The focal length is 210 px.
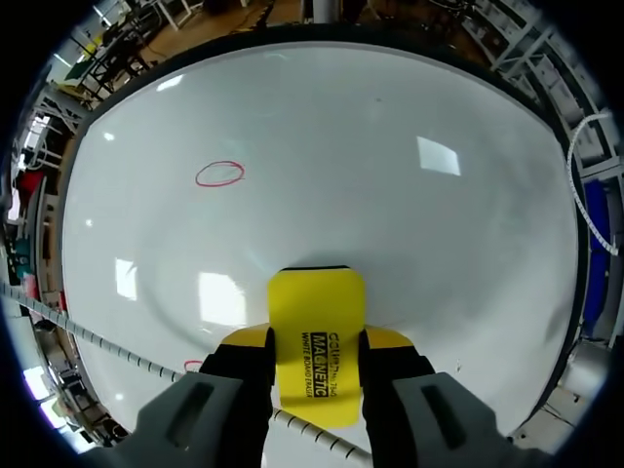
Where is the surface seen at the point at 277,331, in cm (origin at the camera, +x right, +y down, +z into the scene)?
(-1.9, 4.5, 9.2)

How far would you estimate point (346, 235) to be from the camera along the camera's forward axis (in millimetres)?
126

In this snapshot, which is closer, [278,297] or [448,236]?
[278,297]

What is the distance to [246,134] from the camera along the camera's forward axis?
13.2 centimetres

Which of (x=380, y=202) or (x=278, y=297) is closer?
(x=278, y=297)

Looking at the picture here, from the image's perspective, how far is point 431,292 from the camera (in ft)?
0.403

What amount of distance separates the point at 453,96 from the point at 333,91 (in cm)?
12.2

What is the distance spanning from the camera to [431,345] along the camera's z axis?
0.120 m

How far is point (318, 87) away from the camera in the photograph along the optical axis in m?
0.133

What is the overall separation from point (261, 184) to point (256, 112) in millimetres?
63

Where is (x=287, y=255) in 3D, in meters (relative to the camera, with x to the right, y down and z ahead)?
(-0.019, 0.011, 0.127)

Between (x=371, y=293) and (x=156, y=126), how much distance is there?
24.8 cm

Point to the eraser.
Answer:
(314, 336)

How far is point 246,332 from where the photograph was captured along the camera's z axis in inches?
3.36

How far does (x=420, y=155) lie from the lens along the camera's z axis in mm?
128

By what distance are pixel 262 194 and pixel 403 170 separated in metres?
0.096

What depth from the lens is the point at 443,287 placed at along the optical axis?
0.123 m
